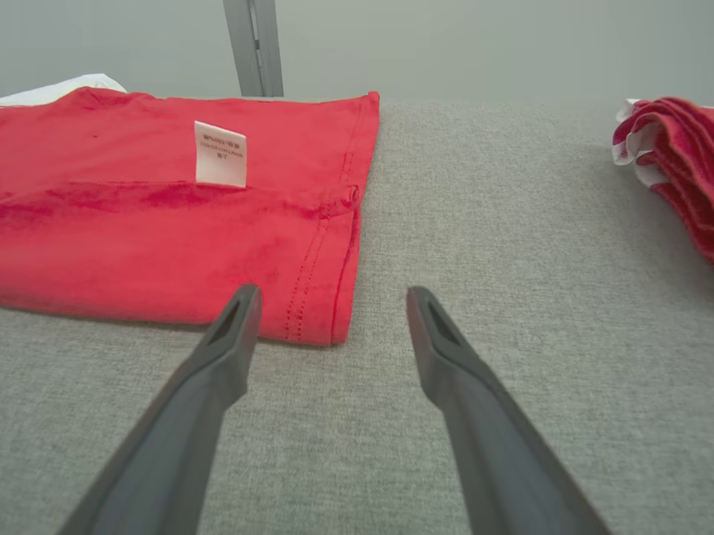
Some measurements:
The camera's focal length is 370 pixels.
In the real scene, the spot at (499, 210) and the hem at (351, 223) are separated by 0.090 metres, point to point.
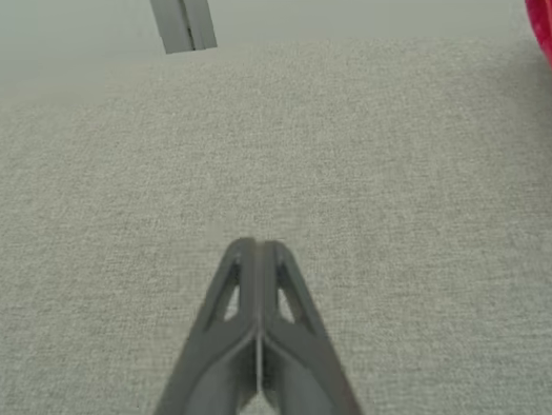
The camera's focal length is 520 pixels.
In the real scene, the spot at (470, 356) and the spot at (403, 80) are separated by 0.188 metres, point to point.
